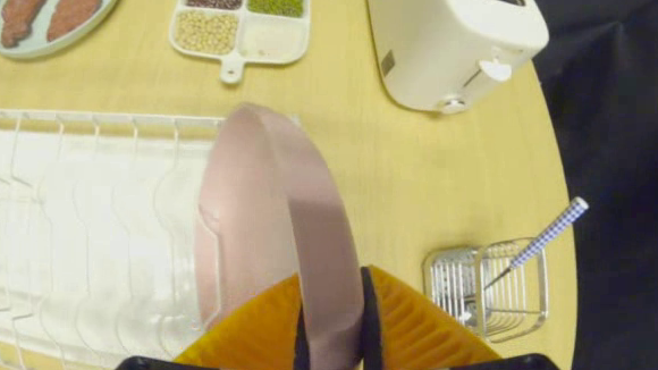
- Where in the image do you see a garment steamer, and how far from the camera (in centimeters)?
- I can't answer that: there isn't a garment steamer in the photo.
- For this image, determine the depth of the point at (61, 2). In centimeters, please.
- 32.3 centimetres.
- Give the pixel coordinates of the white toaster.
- (447, 26)
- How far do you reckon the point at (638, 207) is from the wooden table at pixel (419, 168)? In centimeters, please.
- 63.3 centimetres.
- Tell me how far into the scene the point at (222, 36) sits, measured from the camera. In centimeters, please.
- 37.0 centimetres.
